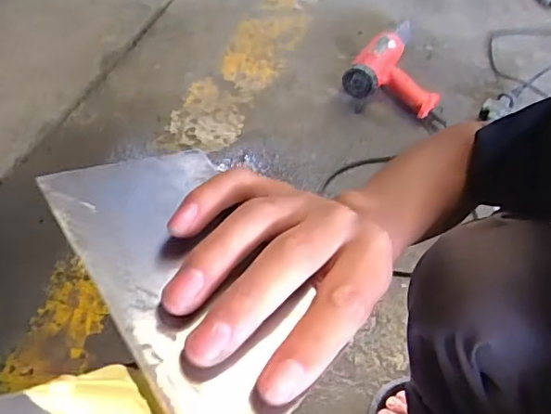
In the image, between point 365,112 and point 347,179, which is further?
point 365,112

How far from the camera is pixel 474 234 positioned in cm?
35.3

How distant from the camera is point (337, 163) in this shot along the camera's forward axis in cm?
104.1

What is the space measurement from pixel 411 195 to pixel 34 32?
1.158 meters

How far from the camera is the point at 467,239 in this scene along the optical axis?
35.3cm

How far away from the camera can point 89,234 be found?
0.202m

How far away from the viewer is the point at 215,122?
110.0cm

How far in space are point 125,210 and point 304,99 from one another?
1.024 m

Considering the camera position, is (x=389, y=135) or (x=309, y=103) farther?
(x=309, y=103)

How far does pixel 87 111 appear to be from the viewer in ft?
3.673

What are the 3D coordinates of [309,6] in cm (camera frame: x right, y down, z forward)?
(9.0, -52.9, 146.8)

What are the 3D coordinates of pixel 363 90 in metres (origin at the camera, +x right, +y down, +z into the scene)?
(0.178, -0.237, 1.130)

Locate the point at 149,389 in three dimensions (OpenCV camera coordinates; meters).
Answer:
(-0.039, 0.056, 0.170)

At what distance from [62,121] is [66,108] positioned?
31mm

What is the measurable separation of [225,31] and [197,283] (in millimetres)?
1235

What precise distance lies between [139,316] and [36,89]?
1123 mm

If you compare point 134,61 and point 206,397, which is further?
point 134,61

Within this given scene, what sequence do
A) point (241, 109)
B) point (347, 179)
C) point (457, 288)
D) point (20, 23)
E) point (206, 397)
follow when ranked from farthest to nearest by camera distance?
point (20, 23)
point (241, 109)
point (347, 179)
point (457, 288)
point (206, 397)

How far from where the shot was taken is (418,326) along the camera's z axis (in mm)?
380

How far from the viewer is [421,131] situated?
3.516 ft

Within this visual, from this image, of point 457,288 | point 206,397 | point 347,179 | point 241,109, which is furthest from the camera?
point 241,109

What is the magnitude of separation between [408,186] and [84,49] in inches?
43.73

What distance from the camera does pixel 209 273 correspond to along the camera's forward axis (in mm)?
189
